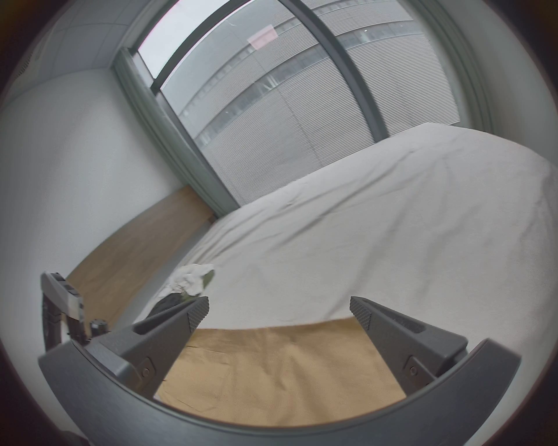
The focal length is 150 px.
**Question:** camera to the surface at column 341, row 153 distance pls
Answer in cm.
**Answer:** Roughly 104 centimetres

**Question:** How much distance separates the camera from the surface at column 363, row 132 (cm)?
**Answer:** Roughly 92 centimetres

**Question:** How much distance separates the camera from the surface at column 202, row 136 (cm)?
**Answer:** Roughly 120 centimetres

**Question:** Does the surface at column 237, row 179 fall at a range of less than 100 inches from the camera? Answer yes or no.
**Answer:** Yes

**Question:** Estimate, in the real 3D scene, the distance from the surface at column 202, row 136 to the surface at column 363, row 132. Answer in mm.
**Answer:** Roughly 1378 millimetres

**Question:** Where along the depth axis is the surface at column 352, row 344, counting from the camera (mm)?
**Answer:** Roughly 151 millimetres

